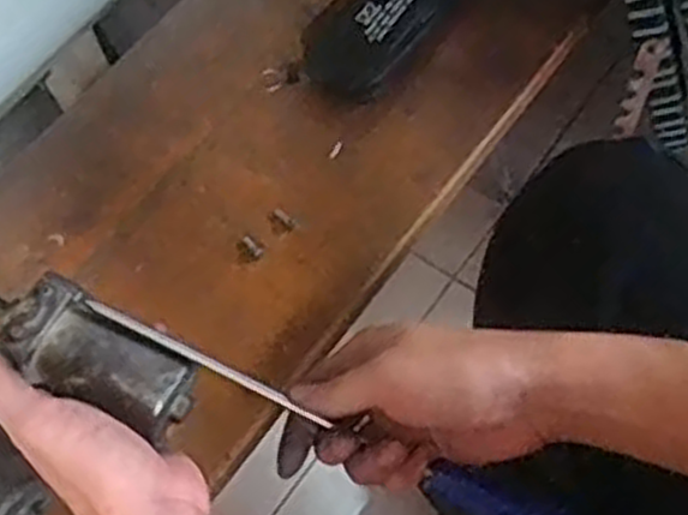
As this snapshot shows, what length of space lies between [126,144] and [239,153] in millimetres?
82

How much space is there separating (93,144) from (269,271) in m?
0.165

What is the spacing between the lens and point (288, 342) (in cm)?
61.1

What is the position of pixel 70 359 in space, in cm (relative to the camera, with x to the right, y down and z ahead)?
(-13.4, 5.0, 46.7)

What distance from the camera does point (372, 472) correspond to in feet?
1.525

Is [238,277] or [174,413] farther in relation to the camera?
[238,277]

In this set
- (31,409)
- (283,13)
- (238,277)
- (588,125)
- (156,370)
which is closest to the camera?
(31,409)

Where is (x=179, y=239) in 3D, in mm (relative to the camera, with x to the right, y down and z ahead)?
(-112, -12, 649)

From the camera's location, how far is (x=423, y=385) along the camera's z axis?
1.397 feet

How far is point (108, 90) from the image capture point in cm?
70.9

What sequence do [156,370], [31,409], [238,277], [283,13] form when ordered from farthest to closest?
[283,13], [238,277], [156,370], [31,409]

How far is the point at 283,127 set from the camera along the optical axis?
0.681 meters

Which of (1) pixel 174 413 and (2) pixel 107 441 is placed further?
(1) pixel 174 413

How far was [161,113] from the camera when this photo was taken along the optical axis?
2.276ft

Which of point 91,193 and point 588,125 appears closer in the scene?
point 91,193

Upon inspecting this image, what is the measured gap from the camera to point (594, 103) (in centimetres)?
107.5

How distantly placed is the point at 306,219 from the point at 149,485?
26.9cm

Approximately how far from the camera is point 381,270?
24.94 inches

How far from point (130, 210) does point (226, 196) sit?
66 mm

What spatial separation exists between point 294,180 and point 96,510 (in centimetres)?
31.0

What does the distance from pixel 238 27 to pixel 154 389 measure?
345 millimetres

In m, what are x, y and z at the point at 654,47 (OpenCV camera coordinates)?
(0.229, -0.155, 0.705)

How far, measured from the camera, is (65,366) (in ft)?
1.535
